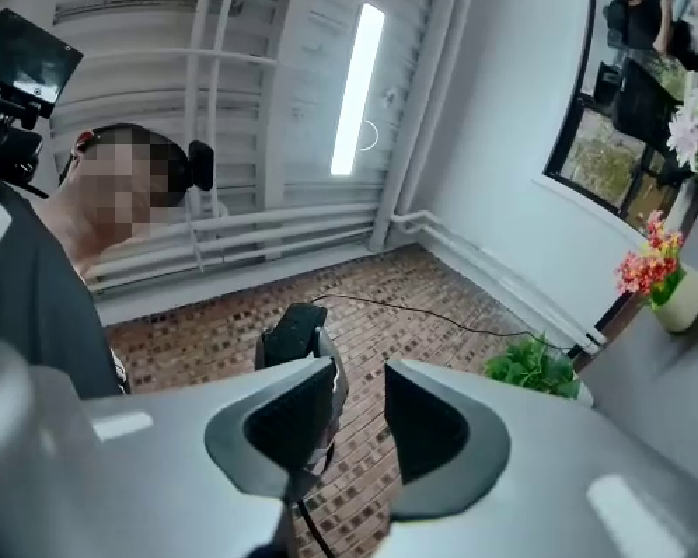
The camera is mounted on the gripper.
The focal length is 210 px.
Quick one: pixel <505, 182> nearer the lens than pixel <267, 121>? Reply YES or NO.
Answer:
NO
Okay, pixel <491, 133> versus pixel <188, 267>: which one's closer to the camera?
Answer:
It looks like pixel <188, 267> is nearer.
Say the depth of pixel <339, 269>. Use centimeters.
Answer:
Somewhere near 207 cm.
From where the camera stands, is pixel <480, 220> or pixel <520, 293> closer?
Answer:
It's pixel <520, 293>.
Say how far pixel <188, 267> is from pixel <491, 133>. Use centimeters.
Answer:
Approximately 304 cm.
